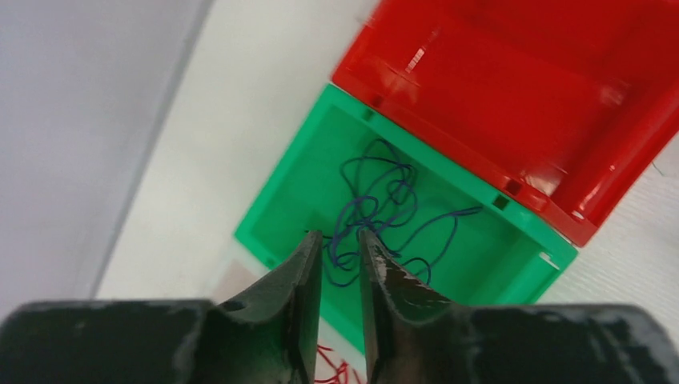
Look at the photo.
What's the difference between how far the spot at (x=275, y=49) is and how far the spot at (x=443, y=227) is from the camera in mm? Approx. 57 millimetres
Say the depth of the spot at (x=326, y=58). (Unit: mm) Approx. 299 millimetres
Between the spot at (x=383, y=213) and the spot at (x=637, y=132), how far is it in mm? Approx. 163 millimetres
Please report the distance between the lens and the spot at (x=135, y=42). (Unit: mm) Approx. 324 millimetres
